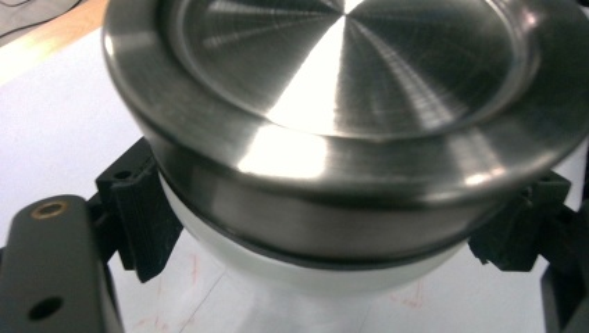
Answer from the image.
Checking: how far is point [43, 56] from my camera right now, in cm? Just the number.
35.0
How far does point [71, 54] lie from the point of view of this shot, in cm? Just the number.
32.0
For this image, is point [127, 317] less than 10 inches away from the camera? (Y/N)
Y.
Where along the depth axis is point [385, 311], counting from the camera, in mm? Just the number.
187
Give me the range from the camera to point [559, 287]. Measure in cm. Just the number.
6.4
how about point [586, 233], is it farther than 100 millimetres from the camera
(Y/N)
N.
